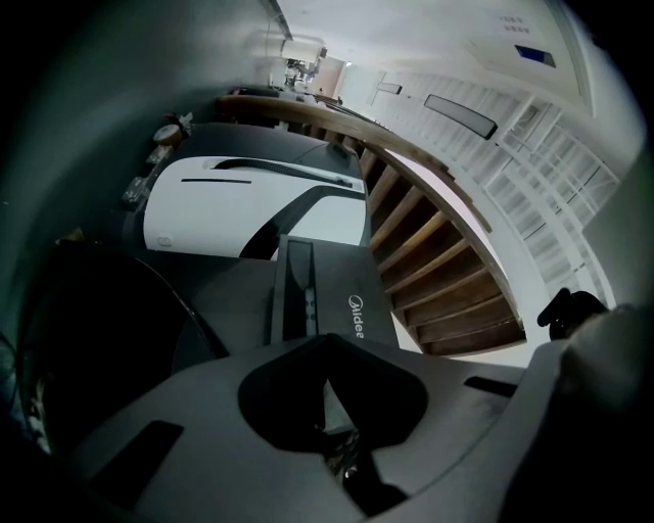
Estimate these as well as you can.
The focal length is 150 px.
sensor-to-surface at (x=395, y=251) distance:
1.51 m
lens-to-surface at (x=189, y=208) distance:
0.36 m
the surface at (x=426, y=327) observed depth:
1.69 m
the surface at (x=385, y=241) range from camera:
1.69 m
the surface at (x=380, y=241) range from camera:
1.73 m
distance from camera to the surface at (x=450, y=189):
1.24 m
